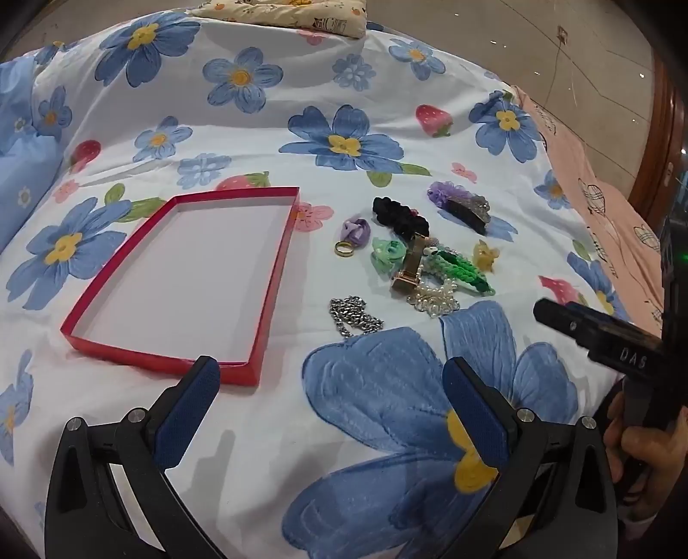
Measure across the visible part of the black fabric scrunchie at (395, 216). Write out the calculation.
Actual size ~ 8.4 cm
Opposite edges: (373, 200), (424, 236)
Apparent size = sqrt((424 - 373)**2 + (236 - 200)**2) = 62 px
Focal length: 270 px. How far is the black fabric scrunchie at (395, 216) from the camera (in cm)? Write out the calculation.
Distance = focal length * actual size / apparent size = 270 * 8.4 / 62 = 36.6 cm
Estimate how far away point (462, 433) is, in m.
0.14
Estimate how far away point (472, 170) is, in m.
0.60
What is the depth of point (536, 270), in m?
0.32
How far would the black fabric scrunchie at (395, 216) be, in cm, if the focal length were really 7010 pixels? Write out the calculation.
Distance = focal length * actual size / apparent size = 7010 * 8.4 / 62 = 949.7 cm
